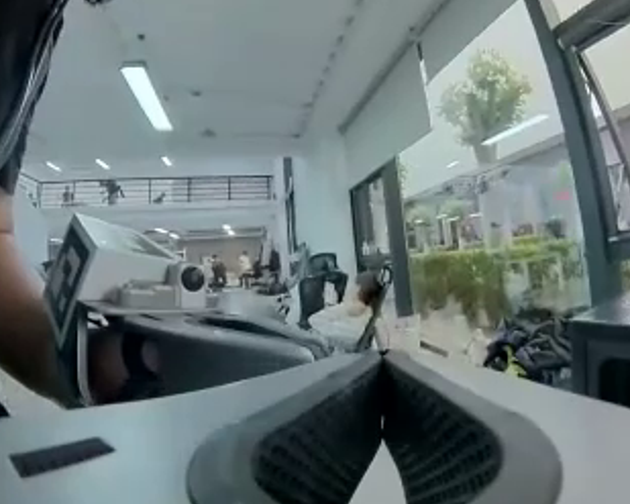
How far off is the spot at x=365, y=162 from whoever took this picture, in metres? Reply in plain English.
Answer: Its depth is about 2.60 meters.
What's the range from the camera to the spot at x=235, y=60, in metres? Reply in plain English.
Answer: Its depth is about 2.31 meters.
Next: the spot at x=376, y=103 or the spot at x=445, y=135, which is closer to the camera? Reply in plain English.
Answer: It looks like the spot at x=445, y=135 is nearer.
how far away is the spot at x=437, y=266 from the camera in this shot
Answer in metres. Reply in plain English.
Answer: It's roughly 1.96 meters from the lens.
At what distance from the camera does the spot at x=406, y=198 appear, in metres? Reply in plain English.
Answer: It's about 2.23 meters away.
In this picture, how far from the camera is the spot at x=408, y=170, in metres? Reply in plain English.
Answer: Close to 2.13 meters.
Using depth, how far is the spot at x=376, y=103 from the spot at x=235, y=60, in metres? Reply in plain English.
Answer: Approximately 1.25 meters.
